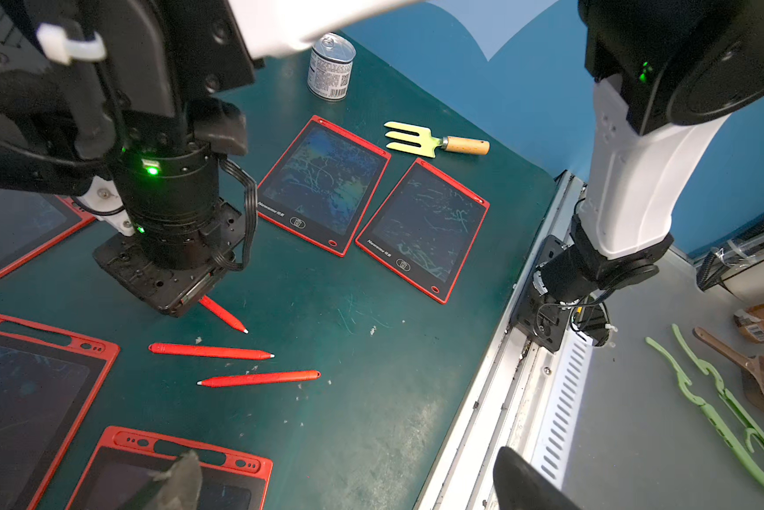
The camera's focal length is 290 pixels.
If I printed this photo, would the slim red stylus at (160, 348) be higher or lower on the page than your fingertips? higher
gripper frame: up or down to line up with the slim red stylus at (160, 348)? down
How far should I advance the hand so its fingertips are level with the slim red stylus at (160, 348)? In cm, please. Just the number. 16.4
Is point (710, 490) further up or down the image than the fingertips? down
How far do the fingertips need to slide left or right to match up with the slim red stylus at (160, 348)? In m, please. 0.177 to the left
